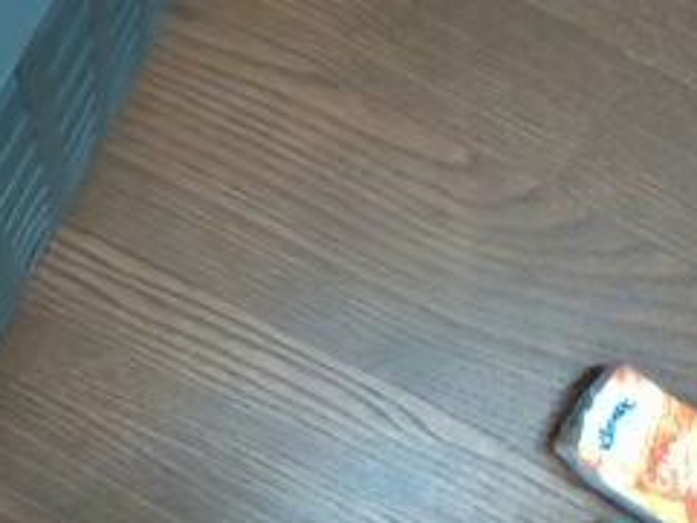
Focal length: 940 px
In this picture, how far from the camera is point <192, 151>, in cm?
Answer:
44.4 cm.
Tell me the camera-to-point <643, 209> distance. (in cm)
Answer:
47.6 cm.
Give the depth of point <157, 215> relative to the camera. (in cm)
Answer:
43.4 cm.
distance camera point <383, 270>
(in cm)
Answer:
44.6 cm.
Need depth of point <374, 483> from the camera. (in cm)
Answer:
42.2 cm.
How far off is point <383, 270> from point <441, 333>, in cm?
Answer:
4.1 cm.
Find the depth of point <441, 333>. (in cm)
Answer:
44.4 cm.
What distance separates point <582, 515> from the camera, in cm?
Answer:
43.4 cm.
